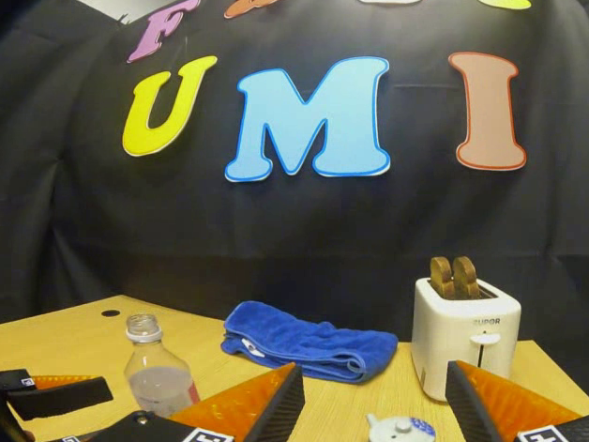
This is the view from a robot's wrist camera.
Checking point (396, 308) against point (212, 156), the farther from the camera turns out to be point (212, 156).
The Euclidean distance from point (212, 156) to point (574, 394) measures 85.6 centimeters.
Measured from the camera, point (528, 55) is 45.1 centimeters away.
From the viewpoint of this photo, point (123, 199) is 75.0 centimeters away.
